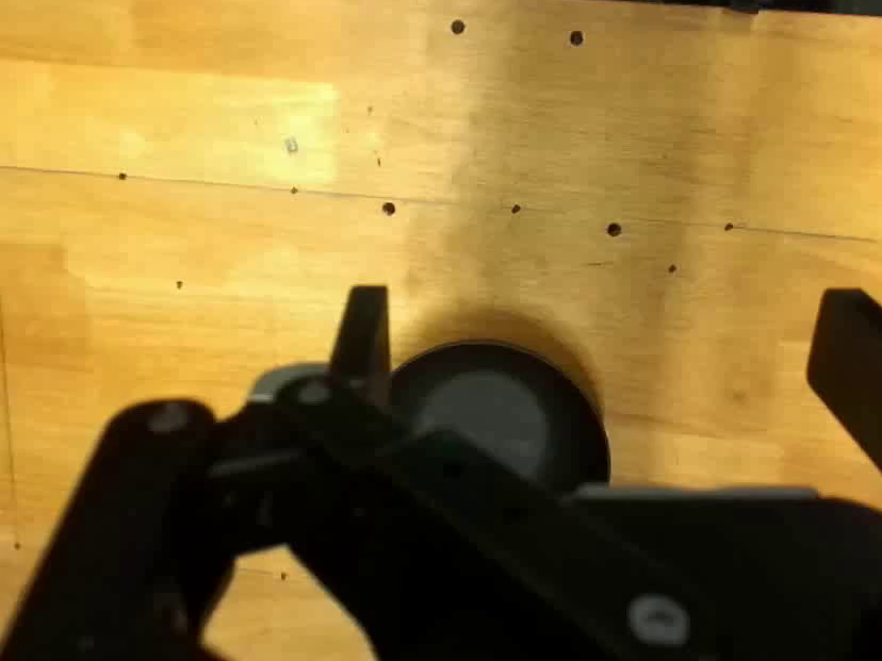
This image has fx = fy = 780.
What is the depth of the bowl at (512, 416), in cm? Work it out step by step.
Actual size ≈ 15.2 cm
Opposite edges: (406, 362), (609, 451)
Size in the image = sqrt((609 - 406)^2 + (451 - 362)^2) = 222 px
Distance from the camera = focal length * actual size / size in the image = 780 * 15.2 / 222 = 53.4 cm
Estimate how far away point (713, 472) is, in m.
0.560
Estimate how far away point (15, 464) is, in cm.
61.9
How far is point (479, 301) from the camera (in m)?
0.561
